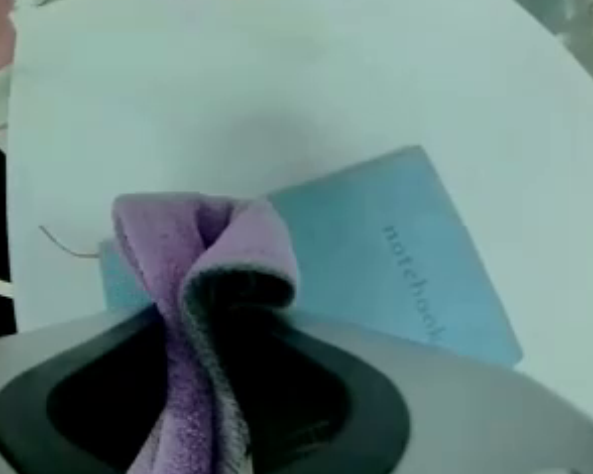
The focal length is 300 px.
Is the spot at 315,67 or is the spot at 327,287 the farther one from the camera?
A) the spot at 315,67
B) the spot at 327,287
A
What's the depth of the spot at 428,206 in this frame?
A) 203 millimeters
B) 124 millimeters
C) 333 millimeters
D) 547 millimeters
A
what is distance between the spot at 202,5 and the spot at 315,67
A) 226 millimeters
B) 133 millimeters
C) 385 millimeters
B
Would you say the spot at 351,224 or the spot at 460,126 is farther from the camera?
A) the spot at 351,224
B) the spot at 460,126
B
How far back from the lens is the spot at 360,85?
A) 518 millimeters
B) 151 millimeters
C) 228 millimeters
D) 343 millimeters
C
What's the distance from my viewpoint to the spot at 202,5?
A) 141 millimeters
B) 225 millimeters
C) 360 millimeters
B
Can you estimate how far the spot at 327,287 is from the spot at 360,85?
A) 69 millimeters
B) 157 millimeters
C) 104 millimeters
B
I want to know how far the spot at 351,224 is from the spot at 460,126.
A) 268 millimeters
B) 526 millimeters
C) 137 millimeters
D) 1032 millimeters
C
